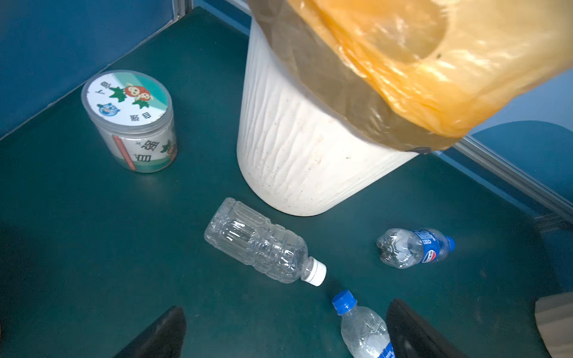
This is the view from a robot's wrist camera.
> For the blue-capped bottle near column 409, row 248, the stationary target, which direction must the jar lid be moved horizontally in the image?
Right
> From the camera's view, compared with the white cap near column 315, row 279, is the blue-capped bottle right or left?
Right
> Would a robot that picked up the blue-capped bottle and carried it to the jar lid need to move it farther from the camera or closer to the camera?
Closer
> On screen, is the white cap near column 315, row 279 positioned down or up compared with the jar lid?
Down
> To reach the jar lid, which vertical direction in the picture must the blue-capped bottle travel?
Up
